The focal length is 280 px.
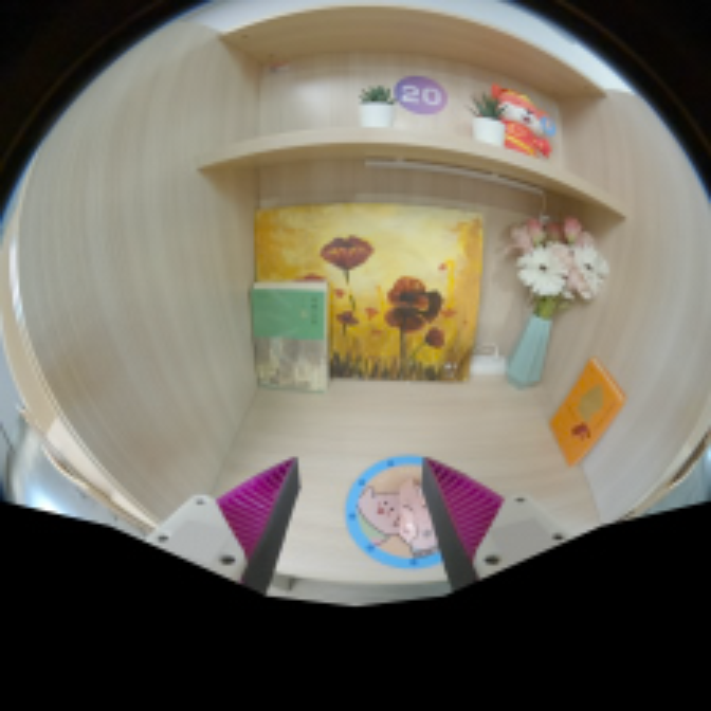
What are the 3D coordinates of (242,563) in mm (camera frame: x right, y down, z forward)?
(-35, 64, 61)

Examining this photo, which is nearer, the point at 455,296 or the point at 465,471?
the point at 465,471

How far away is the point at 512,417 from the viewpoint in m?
0.547

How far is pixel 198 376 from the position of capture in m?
0.393

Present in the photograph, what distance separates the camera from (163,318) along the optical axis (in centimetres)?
29.8

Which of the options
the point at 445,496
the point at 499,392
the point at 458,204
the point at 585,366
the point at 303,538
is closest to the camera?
the point at 445,496

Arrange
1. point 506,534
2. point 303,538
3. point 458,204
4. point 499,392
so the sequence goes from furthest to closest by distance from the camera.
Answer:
point 499,392 → point 458,204 → point 303,538 → point 506,534

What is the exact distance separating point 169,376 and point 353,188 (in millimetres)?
505

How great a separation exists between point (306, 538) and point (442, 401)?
40.7 centimetres

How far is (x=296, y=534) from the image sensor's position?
14.10 inches

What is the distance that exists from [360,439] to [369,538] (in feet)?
0.664

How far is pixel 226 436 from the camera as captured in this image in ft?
1.592

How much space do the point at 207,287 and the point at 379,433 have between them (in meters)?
0.416

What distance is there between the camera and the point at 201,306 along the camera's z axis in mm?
390

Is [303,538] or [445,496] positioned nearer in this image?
[445,496]

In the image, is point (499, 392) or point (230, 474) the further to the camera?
point (499, 392)

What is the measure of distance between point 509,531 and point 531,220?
1.886ft

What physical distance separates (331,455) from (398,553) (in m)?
0.223

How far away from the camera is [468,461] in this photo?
466 mm

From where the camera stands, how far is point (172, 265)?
0.991ft

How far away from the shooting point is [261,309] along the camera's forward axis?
0.575 m

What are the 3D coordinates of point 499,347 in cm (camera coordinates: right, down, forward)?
(40.2, -2.0, 70.3)

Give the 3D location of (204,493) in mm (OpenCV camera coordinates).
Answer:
(-262, 241, 383)
